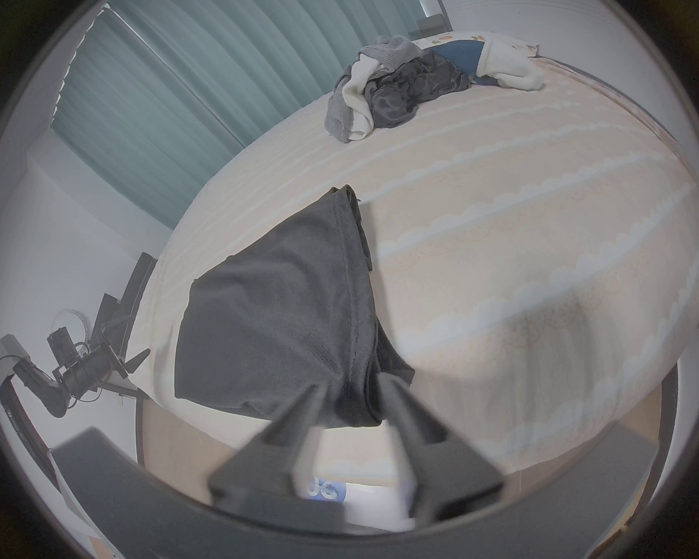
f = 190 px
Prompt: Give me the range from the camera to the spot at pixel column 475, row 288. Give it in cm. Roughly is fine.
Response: It's about 11 cm away.

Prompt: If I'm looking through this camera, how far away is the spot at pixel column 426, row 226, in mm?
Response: Estimated at 145 mm.

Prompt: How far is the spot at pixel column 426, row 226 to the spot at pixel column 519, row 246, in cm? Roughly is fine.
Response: Just about 7 cm.

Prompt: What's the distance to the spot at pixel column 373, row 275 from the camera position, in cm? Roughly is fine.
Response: 15 cm.

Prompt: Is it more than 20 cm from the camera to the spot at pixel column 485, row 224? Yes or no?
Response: no

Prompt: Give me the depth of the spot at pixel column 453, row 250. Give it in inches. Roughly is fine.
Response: Roughly 5 in from the viewpoint.

